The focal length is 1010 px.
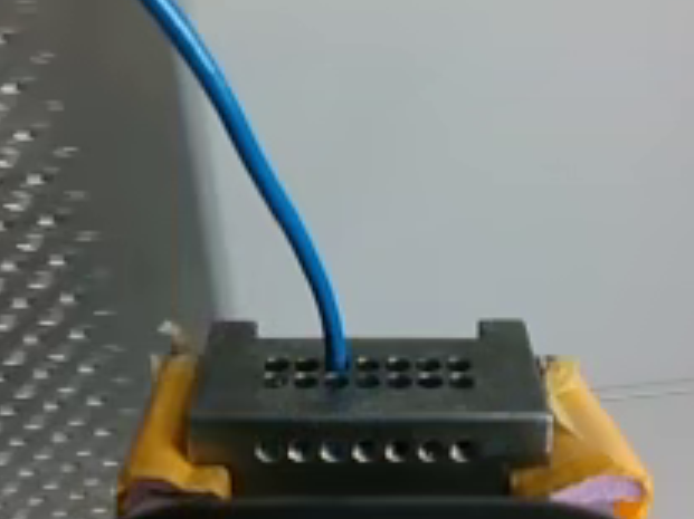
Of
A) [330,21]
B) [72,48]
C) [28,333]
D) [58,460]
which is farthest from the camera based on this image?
[330,21]

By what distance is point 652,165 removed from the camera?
1210mm

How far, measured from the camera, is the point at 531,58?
1108 mm

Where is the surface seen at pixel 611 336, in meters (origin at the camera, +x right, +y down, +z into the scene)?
(0.354, 0.103, 1.351)

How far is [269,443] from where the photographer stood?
11.6 centimetres

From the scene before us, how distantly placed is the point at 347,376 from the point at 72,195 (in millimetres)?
312

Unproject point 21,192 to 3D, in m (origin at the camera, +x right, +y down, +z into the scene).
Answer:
(-0.131, -0.027, 0.409)

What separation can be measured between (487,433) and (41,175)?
327 millimetres

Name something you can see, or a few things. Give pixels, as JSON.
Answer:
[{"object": "cable", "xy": [206, 71]}]

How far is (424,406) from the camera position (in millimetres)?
116

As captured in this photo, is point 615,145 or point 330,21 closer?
point 330,21

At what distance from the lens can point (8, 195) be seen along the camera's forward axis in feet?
1.33

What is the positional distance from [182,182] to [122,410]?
0.13 meters

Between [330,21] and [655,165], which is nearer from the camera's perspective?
[330,21]

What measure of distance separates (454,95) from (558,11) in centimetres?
14.2

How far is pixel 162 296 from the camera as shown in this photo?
44.3cm

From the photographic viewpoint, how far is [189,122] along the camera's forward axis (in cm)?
39.8

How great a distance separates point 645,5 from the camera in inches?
42.75
